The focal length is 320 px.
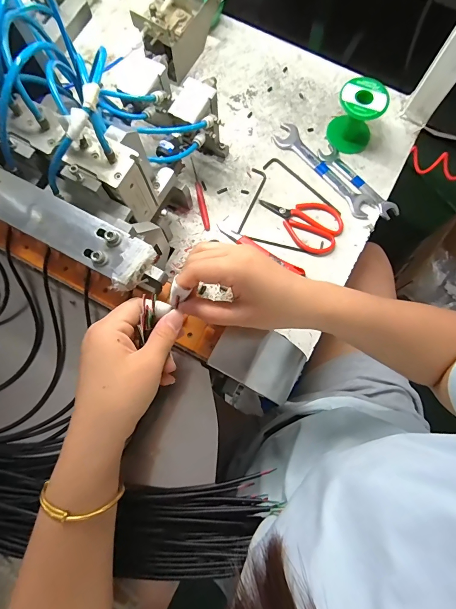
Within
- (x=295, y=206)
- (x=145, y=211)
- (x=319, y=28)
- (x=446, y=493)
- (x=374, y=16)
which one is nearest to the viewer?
(x=446, y=493)

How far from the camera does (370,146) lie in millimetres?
526

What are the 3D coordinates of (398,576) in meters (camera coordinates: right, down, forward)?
(0.093, 0.149, 0.170)

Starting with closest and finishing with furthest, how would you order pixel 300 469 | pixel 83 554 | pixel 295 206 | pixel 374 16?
pixel 83 554
pixel 300 469
pixel 295 206
pixel 374 16

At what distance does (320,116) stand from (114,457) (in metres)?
0.570

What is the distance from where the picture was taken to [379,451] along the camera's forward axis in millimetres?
252

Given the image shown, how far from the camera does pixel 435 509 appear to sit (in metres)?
0.184

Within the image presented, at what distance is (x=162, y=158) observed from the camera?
41.7 centimetres

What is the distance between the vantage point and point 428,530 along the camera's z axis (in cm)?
17.8

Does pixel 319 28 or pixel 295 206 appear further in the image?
pixel 319 28

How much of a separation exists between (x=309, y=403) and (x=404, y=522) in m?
0.303

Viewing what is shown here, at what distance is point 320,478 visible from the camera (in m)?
0.265

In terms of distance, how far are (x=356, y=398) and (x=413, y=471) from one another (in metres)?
0.282

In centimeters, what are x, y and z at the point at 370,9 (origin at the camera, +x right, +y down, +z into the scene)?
(47.9, -98.8, 109.7)

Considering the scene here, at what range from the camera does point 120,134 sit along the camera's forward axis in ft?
1.048

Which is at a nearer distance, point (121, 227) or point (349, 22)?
point (121, 227)

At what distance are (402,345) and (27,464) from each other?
1.245 ft

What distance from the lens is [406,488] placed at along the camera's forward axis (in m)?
0.206

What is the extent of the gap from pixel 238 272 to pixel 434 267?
107.2cm

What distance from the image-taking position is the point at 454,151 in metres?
1.160

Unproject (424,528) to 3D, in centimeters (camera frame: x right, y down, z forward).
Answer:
(11.4, 13.0, 18.0)

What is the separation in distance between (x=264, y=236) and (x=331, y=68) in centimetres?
32.7
